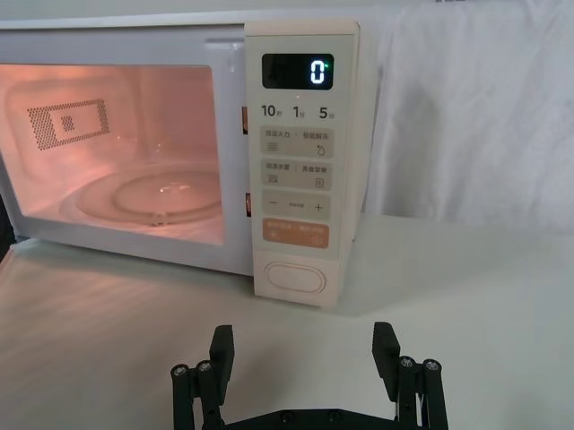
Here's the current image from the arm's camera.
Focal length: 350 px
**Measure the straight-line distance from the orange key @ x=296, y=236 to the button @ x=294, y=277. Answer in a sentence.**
That's roughly 4.3 cm.

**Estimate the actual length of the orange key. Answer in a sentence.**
That's around 5.9 cm.

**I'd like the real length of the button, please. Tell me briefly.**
5.6 cm.

